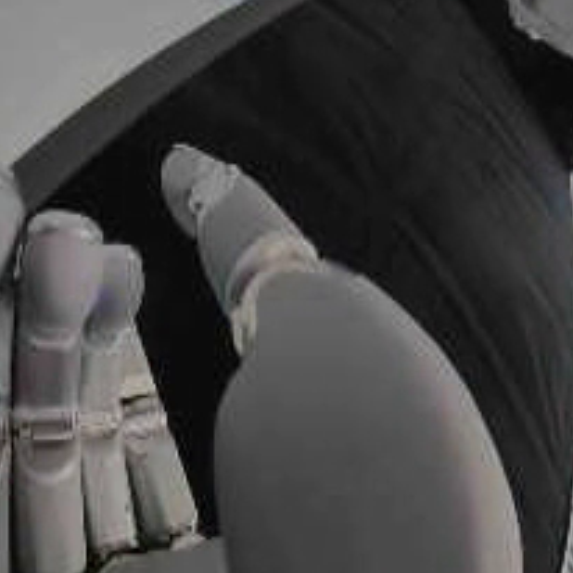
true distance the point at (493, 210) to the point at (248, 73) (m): 1.16
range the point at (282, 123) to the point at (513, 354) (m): 1.09
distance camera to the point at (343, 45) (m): 1.27
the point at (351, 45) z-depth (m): 1.30
